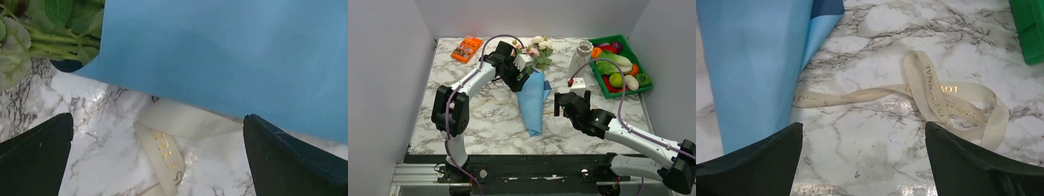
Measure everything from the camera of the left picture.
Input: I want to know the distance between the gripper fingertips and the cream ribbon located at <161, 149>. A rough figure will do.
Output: roughly 11 centimetres
